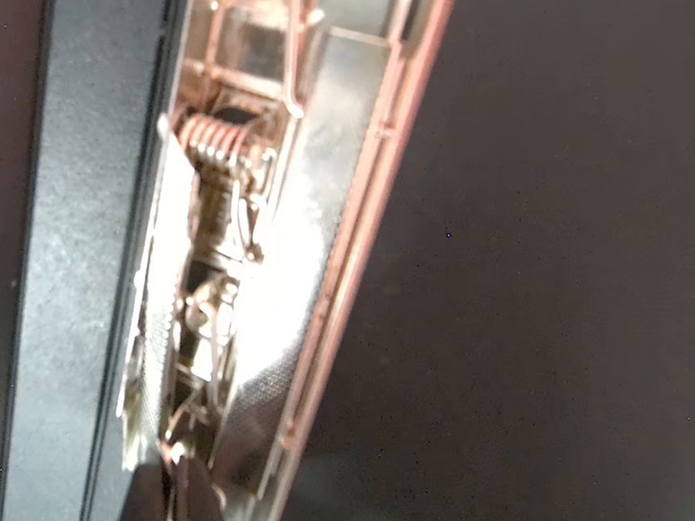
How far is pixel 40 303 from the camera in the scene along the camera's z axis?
0.095 meters

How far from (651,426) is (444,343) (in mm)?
25

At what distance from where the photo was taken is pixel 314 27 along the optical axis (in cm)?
7.1

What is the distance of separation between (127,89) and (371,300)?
0.047 meters

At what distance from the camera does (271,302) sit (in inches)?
3.34

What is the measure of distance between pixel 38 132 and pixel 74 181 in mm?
11

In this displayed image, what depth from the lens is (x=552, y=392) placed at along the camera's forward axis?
0.288 ft

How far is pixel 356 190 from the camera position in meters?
0.078

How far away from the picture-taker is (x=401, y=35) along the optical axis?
0.230 ft

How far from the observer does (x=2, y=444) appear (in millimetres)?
114

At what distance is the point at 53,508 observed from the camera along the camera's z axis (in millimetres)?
112

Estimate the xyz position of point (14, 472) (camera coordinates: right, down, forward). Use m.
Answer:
(-0.072, 0.045, 0.111)

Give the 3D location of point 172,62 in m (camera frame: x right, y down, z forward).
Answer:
(-0.025, -0.028, 0.076)

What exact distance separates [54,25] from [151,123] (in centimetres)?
2.2

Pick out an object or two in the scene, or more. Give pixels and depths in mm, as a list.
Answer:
- metal clip [283, 170]: 78 mm

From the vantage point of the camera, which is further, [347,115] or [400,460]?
[400,460]
